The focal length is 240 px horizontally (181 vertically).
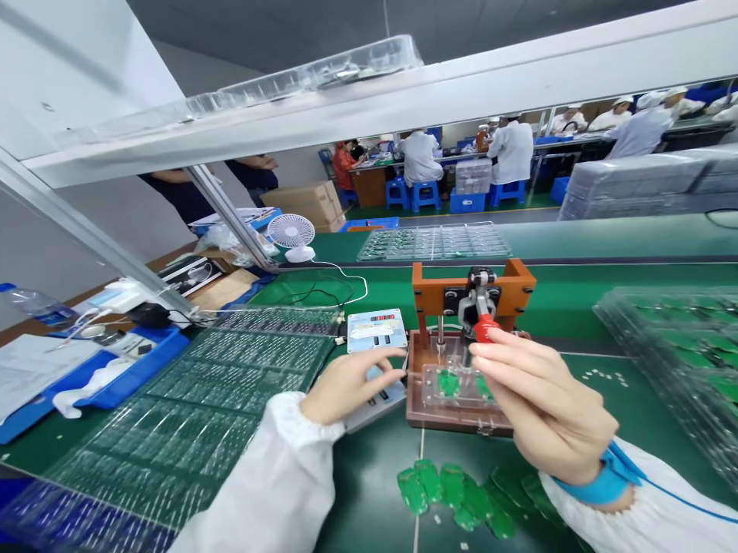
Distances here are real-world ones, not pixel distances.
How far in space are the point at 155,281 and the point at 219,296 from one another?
251mm

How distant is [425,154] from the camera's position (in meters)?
2.951

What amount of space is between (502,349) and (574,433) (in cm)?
7.4

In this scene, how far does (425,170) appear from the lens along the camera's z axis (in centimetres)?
304.7

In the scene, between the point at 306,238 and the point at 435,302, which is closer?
the point at 435,302

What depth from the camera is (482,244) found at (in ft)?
2.682

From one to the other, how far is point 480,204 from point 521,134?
984mm

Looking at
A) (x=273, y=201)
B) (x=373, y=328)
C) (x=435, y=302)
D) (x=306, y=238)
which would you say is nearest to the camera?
(x=435, y=302)

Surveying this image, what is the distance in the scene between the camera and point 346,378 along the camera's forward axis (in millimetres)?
286

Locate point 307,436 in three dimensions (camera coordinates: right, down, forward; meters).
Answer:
(-0.061, 0.213, 0.242)

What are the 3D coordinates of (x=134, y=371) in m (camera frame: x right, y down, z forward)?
(-0.487, 0.263, 0.513)

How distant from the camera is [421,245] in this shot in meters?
0.883

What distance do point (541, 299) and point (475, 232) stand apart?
465mm

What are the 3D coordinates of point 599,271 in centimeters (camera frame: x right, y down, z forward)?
(59.8, -1.6, 60.9)

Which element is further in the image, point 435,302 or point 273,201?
point 273,201

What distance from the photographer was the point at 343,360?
0.991 ft

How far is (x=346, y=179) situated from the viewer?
3979 millimetres

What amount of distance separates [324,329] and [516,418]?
44.9cm

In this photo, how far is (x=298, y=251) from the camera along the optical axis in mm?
953

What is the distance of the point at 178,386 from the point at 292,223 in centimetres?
63.3

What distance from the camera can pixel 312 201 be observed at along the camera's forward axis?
1972 millimetres

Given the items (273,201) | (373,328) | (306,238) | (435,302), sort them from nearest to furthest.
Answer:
(435,302)
(373,328)
(306,238)
(273,201)
